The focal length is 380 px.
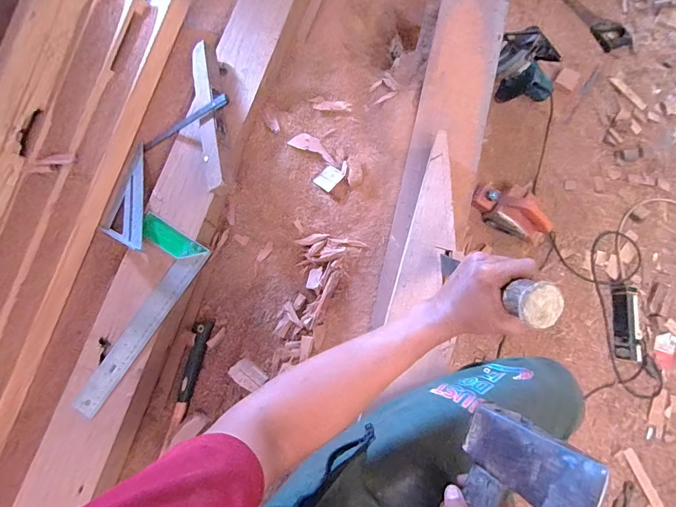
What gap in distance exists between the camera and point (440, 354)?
0.56 meters

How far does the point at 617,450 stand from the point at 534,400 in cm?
116.4

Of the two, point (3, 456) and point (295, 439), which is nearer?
point (295, 439)

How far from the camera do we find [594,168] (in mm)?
1447

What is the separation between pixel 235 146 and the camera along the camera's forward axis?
700 mm

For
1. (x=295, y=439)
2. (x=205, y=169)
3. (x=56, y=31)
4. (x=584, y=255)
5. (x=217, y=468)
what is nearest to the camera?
(x=217, y=468)

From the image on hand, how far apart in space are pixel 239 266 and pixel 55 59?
52.2cm

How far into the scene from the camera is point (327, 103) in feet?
2.44

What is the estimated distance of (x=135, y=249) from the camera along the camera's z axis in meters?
0.60

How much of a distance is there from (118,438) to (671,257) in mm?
1821

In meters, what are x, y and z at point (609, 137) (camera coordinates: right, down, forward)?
(1.060, -0.451, 1.491)

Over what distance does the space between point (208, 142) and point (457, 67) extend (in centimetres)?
48.2

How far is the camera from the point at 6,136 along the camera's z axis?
0.68 m

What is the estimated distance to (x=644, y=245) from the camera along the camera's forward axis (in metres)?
1.42

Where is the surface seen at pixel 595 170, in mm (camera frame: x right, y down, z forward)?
(976, -313, 1447)

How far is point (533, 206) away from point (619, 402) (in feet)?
2.46

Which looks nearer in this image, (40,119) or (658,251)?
(40,119)

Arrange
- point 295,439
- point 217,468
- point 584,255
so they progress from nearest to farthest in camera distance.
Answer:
point 217,468 < point 295,439 < point 584,255

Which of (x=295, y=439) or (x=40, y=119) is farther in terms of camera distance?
(x=40, y=119)

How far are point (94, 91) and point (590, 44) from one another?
187.2 cm

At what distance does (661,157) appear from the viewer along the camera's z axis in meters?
1.52

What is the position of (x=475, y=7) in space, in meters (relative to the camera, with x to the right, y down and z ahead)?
(0.271, -0.485, 0.752)

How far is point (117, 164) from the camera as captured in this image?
27.98 inches
